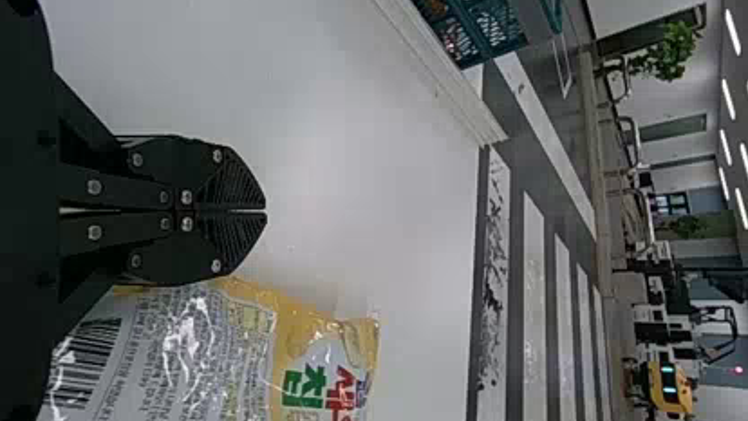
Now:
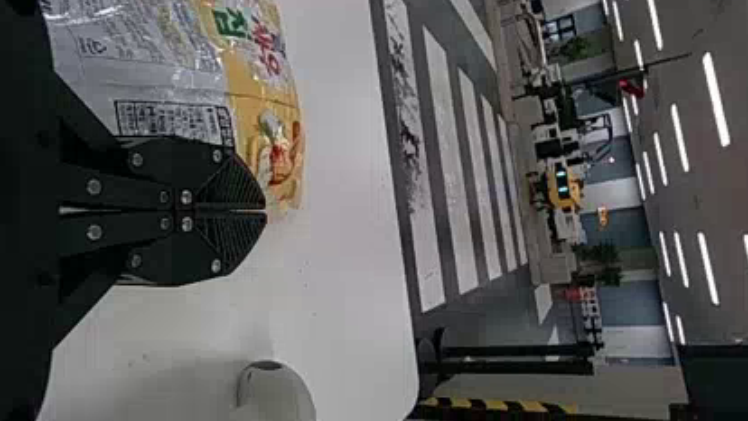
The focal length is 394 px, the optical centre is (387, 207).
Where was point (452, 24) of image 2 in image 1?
[554, 190]
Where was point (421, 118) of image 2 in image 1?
[508, 285]
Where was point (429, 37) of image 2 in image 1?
[529, 203]
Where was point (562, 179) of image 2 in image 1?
[669, 377]
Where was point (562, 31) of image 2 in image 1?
[673, 207]
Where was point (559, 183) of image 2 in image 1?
[664, 380]
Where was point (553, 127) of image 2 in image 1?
[659, 309]
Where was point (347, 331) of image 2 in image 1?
out of view
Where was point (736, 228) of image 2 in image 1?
out of view
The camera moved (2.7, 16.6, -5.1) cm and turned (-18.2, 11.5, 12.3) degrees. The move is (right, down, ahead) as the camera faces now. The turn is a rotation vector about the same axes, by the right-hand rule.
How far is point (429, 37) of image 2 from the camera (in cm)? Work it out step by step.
Match in image 1: (529, 203)
Lens distortion: small
With the camera's turn undone = (529, 203) rotated by (18.2, -11.5, -12.3) degrees = (433, 54)
Parallax in y = 54 - 37 = 17 px
Pixels from centre = 54 - 207 = -153 px
Depth = (focal length * move down - pixels from centre * move ahead) / parallax = (394 * 16.6 - (-153) * (-5.1)) / 17 = (6540.4 - 780.3) / 17 = 5760.1 / 17 = 338.8 cm
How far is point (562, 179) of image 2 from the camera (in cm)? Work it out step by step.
Match in image 1: (669, 377)
Lens distortion: small
With the camera's turn undone = (669, 377) rotated by (18.2, -11.5, -12.3) degrees = (564, 188)
Parallax in y = 188 - 179 = 9 px, too small to triangulate
Depth: about 634.7 cm
